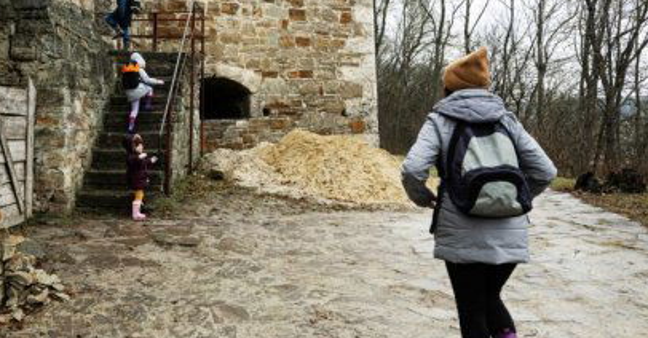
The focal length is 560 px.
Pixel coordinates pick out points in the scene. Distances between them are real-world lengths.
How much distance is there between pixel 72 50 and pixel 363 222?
3945 millimetres

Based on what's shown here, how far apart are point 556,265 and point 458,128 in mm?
3208

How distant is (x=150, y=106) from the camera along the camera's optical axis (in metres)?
7.65

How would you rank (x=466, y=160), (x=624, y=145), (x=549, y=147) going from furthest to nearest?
(x=624, y=145) > (x=549, y=147) > (x=466, y=160)

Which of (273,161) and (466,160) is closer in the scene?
(466,160)

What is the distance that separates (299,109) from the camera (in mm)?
10953

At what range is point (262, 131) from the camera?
34.9 feet

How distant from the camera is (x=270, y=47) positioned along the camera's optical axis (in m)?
10.6

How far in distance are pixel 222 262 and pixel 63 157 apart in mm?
2373

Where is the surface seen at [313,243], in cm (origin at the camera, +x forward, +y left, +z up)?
(583, 17, -71)

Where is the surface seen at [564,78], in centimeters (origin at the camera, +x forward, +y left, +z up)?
(2083, -718, 304)

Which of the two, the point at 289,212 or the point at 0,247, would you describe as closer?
the point at 0,247

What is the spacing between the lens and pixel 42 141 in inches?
224

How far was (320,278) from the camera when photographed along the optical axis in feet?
15.4

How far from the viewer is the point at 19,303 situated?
131 inches

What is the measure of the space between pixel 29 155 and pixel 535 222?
5.78 m

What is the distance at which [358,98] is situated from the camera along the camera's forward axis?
1146cm

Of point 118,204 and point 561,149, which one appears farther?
point 561,149

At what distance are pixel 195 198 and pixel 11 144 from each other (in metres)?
2.72

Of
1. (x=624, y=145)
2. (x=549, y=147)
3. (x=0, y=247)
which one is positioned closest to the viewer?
(x=0, y=247)

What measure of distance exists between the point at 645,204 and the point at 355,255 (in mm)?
5079

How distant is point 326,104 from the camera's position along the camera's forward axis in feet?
36.7

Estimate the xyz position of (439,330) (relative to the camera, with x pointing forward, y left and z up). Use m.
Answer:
(3.83, -0.61, -0.95)
